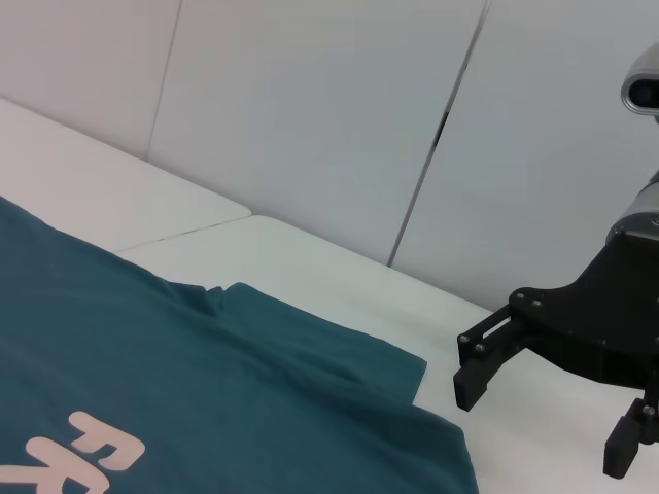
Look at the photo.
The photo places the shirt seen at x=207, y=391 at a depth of 16.3 inches.
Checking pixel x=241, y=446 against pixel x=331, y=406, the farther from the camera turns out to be pixel x=331, y=406.
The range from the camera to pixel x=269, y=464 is 14.4 inches.
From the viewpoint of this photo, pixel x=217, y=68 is 33.4 inches away.
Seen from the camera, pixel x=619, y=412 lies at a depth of 23.5 inches.
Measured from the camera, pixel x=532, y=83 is 28.4 inches away.
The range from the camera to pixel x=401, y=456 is 16.2 inches.
